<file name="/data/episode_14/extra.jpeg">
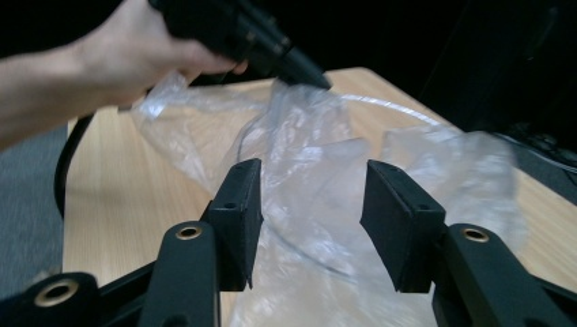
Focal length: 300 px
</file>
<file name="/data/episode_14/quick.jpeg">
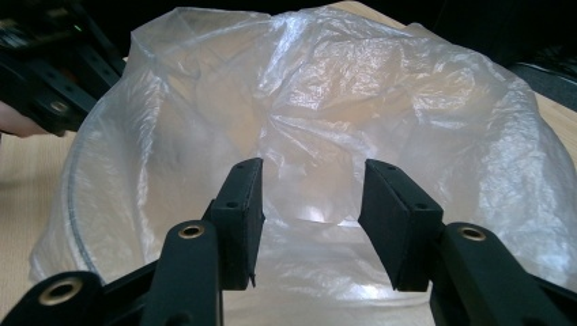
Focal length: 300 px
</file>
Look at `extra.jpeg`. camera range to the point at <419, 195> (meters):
0.078
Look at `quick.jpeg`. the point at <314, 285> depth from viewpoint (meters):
0.219
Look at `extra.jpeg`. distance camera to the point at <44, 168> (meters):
1.328
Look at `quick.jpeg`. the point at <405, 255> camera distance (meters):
0.076
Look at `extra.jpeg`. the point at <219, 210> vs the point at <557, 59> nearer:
point at <219, 210>
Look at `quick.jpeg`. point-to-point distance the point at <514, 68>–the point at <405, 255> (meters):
1.947
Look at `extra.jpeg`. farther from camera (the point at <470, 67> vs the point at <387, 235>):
point at <470, 67>
